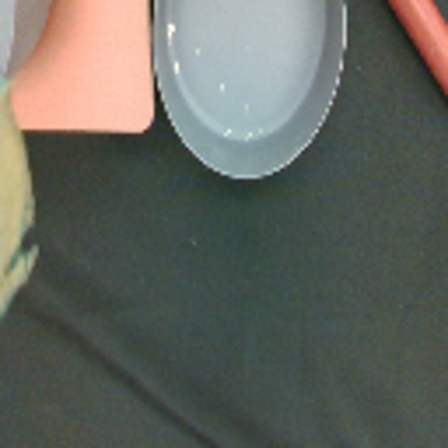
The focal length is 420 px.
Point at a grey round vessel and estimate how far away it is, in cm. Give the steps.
Position in the image: (246, 78)
Edge pixels: (159, 89), (334, 89)
Apparent span = 334 − 159 = 175 px
Physical span ≈ 12.1 cm
Depth = focal length × physical span / apparent span = 420 × 12.1 / 175 = 29.0 cm
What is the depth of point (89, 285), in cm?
35.6
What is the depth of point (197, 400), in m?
0.394
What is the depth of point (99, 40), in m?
0.279
